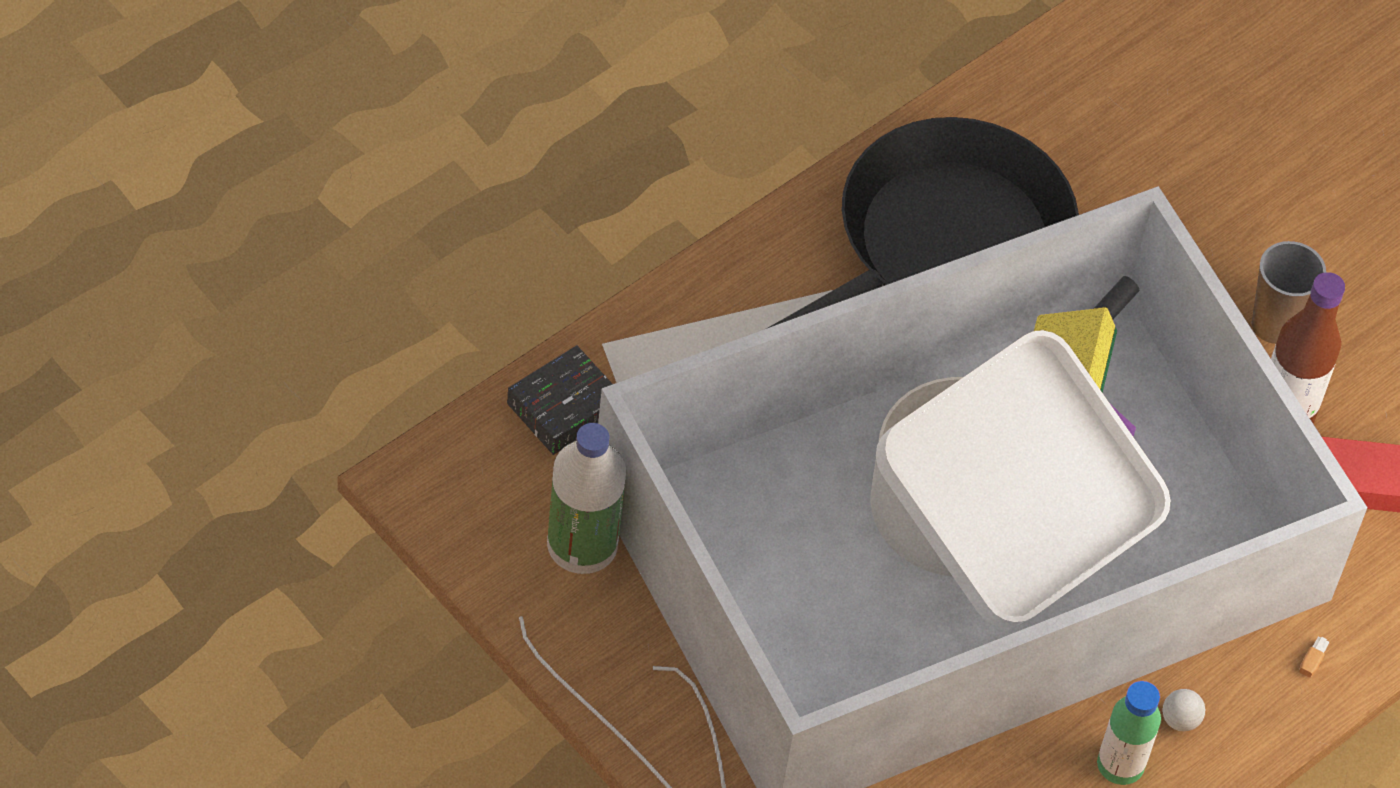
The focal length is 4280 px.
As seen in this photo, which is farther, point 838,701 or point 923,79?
point 923,79

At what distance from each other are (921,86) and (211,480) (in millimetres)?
1022

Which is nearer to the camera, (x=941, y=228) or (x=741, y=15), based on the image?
(x=941, y=228)

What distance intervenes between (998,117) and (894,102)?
0.787m

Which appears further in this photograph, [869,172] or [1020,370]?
[869,172]

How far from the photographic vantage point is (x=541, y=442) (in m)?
4.152

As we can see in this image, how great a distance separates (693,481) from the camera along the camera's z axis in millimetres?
4137

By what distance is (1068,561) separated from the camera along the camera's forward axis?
3.988 m

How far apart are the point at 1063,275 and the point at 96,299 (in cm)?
129.6

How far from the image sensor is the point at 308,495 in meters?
4.824

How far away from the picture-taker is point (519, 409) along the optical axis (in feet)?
13.626

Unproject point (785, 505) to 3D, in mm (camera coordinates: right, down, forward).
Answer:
(83, 108, 4129)

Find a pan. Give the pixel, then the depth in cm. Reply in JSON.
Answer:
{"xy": [943, 199], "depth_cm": 434.3}

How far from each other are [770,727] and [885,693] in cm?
11.1

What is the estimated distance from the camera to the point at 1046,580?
3.976m

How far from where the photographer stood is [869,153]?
4.321 m

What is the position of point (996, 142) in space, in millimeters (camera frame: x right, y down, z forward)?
(302, -256, 4353)

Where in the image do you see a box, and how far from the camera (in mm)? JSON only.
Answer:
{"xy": [559, 398], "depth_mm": 4145}

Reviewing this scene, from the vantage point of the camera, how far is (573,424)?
162.58 inches
